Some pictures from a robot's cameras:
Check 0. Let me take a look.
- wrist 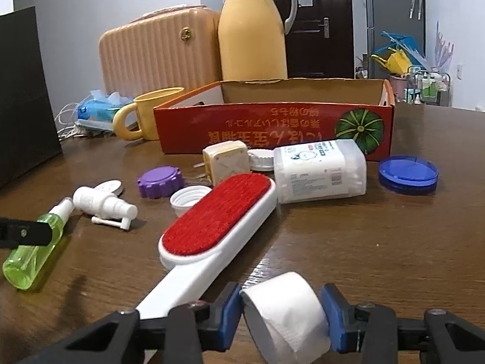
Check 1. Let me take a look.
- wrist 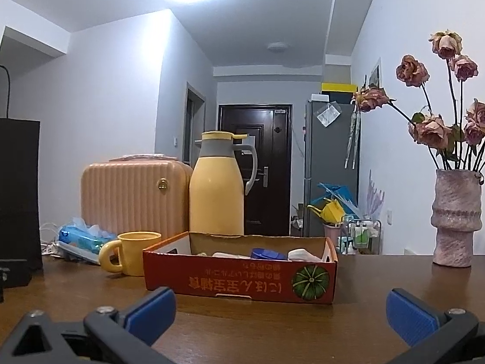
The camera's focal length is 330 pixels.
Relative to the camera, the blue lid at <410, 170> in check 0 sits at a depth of 32.0cm.
